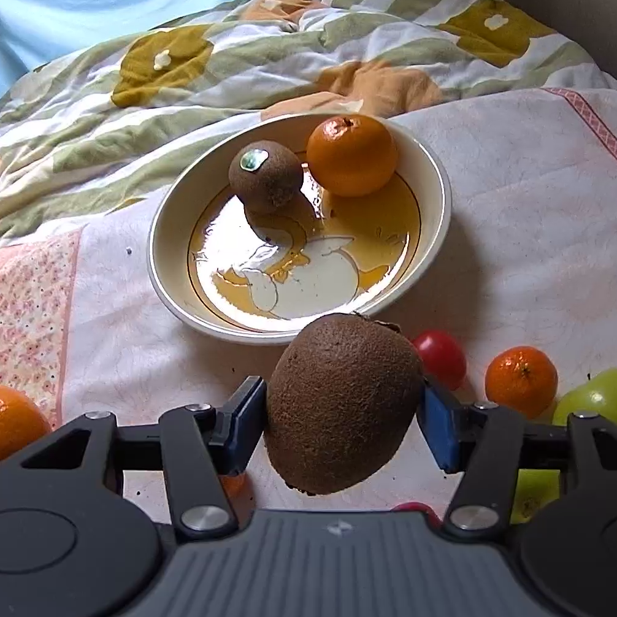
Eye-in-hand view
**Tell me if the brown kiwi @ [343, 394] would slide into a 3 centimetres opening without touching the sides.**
No

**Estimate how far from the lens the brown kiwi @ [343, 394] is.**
Around 11.8 centimetres

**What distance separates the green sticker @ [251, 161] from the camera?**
Around 30.1 centimetres

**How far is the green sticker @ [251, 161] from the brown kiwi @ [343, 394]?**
Around 22.2 centimetres

